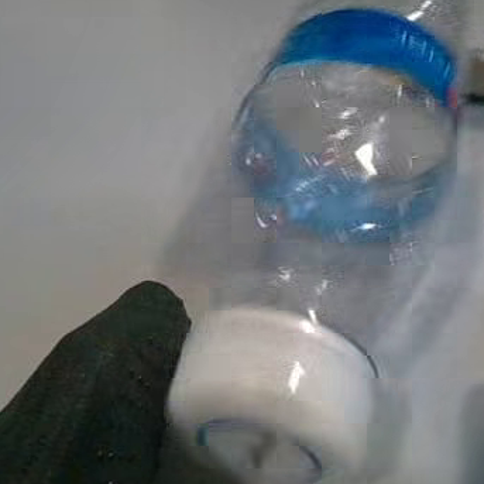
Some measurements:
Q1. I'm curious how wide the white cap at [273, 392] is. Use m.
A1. around 0.025m

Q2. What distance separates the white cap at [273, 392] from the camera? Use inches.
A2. around 2.6in

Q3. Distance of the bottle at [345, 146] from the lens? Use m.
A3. around 0.100m

